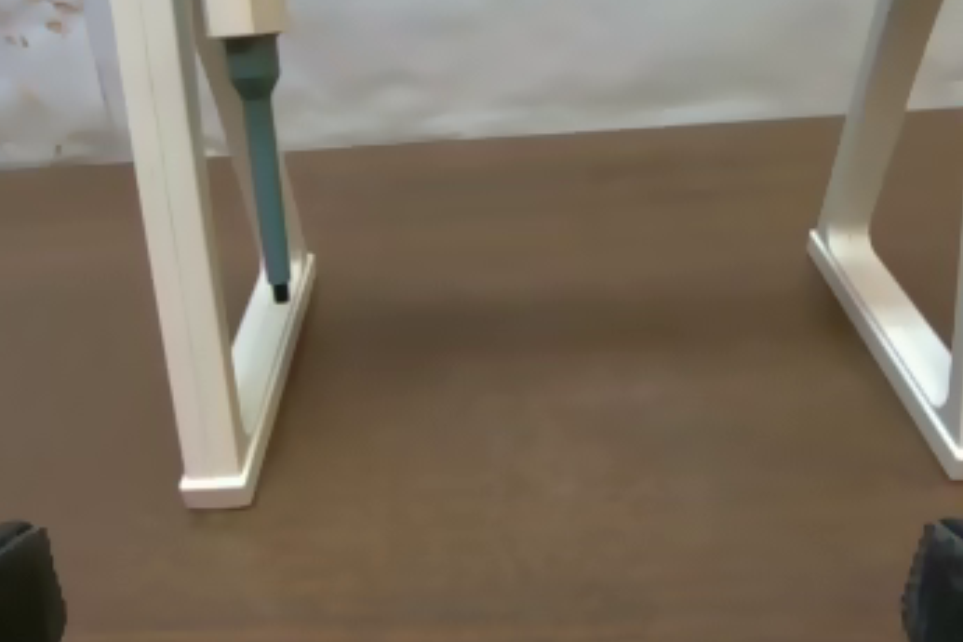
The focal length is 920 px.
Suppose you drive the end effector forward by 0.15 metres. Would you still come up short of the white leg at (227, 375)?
Yes
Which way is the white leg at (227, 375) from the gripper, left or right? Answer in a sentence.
It's left for the white leg at (227, 375).
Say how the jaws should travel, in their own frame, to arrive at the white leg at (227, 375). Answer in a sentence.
Move the gripper 0.098 metres left, 0.126 metres down and 0.201 metres forward.
